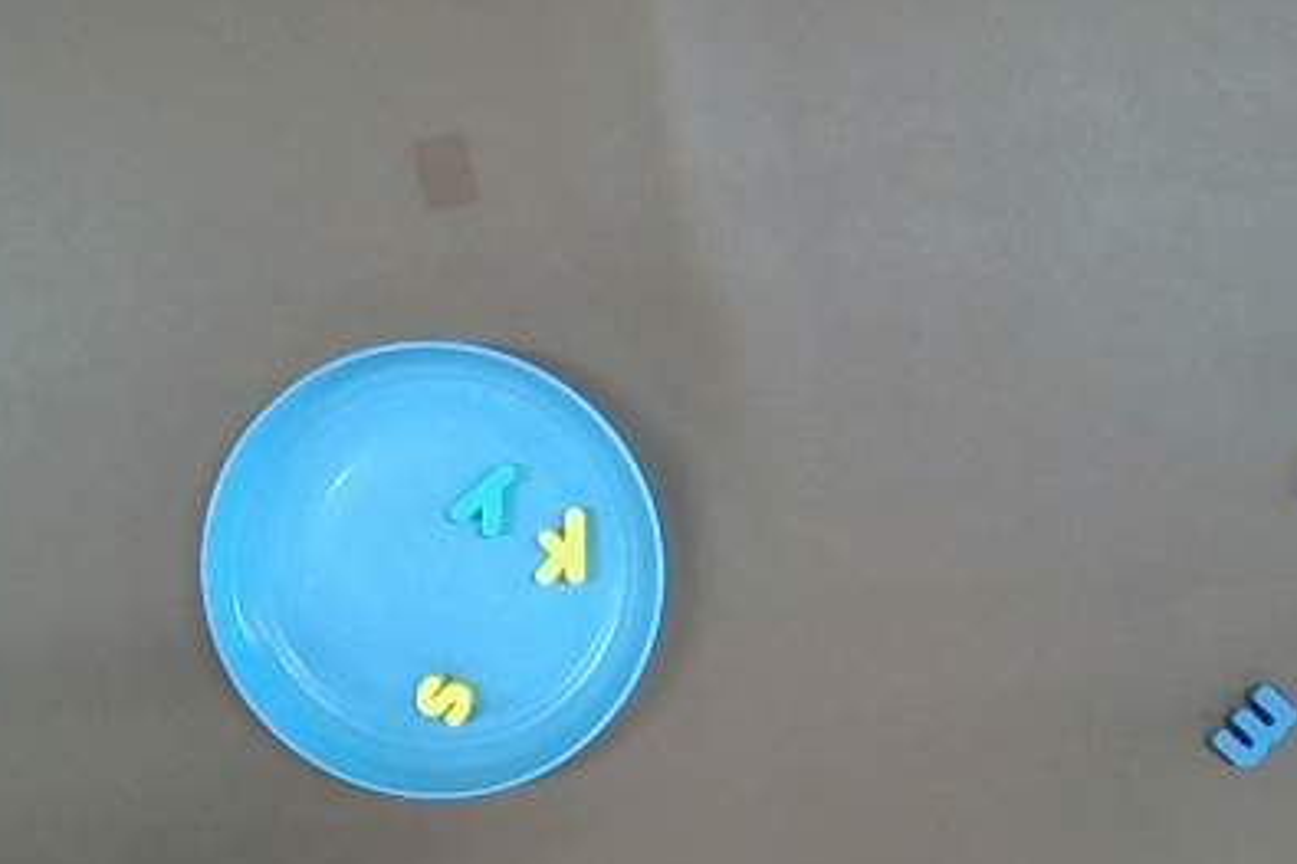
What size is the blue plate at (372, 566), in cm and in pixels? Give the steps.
True size ≈ 19.8 cm
Edge pixels: (270, 406), (597, 734)
Size in pixels = √((597 − 270)² + (734 − 406)²) = 463 px
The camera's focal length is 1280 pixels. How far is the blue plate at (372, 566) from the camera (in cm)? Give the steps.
Distance from the camera = focal length × true size / size in pixels = 1280 × 19.8 / 463 = 54.7 cm
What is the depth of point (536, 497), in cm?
56.1
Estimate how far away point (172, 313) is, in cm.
55.3
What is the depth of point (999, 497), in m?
0.568
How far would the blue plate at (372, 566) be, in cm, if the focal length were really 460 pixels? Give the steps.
Distance from the camera = focal length × true size / size in pixels = 460 × 19.8 / 463 = 19.7 cm
